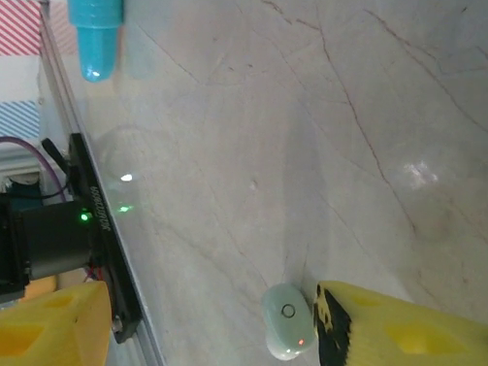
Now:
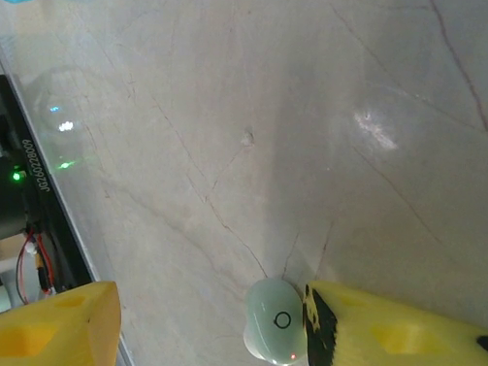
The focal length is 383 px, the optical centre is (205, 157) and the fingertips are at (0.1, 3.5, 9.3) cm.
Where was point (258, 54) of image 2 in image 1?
[258, 126]
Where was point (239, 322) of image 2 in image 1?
[253, 335]
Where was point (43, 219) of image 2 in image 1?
[103, 255]
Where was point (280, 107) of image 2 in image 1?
[272, 163]
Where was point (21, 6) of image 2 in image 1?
[98, 83]
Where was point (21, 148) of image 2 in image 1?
[89, 193]
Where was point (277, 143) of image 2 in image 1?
[272, 188]
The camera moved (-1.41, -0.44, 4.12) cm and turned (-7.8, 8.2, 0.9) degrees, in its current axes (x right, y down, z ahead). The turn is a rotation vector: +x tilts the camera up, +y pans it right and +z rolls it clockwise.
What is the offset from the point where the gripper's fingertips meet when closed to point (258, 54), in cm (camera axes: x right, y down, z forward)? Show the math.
In image 1: (258, 126)
Lens distortion: small
Corrected for the turn = (258, 126) rotated by (7.8, -8.2, -0.9) degrees = (202, 73)
Parallax in x = 202 - 258 = -56 px
Pixels from centre = 202 - 205 = -3 px
Depth = (focal length × move right - pixels from centre × move ahead) / parallax = (383 × (-1.41) - (-3) × 4.12) / (-56) = (-540.03 - (-12.36)) / (-56) = -527.67 / (-56) = 9.4 cm
Right of the camera = (x - centre x) × depth / focal length = (258 - 205) × 9.4 / 383 = 1.3 cm
Down from the camera = (y - centre y) × depth / focal length = (54 - 157) × 9.4 / 383 = -2.5 cm
From the fingertips = (right, down, depth) - fingertips = (1.3, -2.5, 9.4) - (0.1, 3.5, 9.3) = (1.2, -6.0, 0.1) cm
Between the fingers? no
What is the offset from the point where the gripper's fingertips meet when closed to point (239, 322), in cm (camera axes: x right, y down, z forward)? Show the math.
In image 1: (253, 335)
Lens distortion: small
Corrected for the turn = (253, 335) rotated by (7.8, -8.2, -0.9) degrees = (199, 274)
Parallax in y = 274 - 322 = -48 px
Pixels from centre = 274 - 157 = 117 px
Depth = (focal length × move down - pixels from centre × move ahead) / parallax = (383 × (-0.44) - 117 × 4.12) / (-48) = (-168.52 - 482.04) / (-48) = -650.56 / (-48) = 13.6 cm
Right of the camera = (x - centre x) × depth / focal length = (239 - 205) × 13.6 / 383 = 1.2 cm
Down from the camera = (y - centre y) × depth / focal length = (322 - 157) × 13.6 / 383 = 5.9 cm
From the fingertips = (right, down, depth) - fingertips = (1.2, 5.9, 13.6) - (0.1, 3.5, 9.3) = (1.1, 2.4, 4.3) cm
Between the fingers? no
